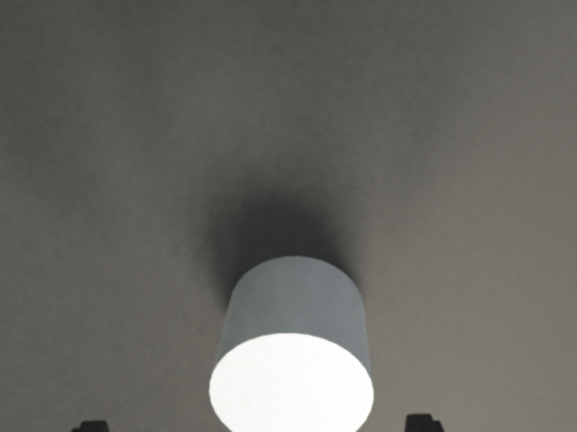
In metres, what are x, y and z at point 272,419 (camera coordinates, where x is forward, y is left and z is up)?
(0.166, 0.005, -0.063)

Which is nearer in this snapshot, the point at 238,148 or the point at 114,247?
the point at 238,148

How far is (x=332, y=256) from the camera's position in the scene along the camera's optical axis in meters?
0.18

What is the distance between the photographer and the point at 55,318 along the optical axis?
0.666 feet

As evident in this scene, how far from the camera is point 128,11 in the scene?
0.15m

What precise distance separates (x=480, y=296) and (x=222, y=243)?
0.09m

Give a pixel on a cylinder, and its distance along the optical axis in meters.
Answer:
(293, 351), 0.152 meters

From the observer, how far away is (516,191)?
0.17 metres

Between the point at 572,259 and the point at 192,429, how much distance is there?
0.16m

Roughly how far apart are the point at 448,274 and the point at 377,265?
25mm

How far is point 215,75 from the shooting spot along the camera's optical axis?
156 millimetres

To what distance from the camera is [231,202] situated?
17.6cm

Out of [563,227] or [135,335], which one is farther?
[135,335]

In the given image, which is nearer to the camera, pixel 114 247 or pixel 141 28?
pixel 141 28

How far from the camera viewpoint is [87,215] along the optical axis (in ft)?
0.59

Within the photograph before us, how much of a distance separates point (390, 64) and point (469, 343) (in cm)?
10.8

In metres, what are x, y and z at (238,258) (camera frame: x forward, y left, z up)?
(0.186, 0.017, -0.015)

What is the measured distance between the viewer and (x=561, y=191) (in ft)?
0.55
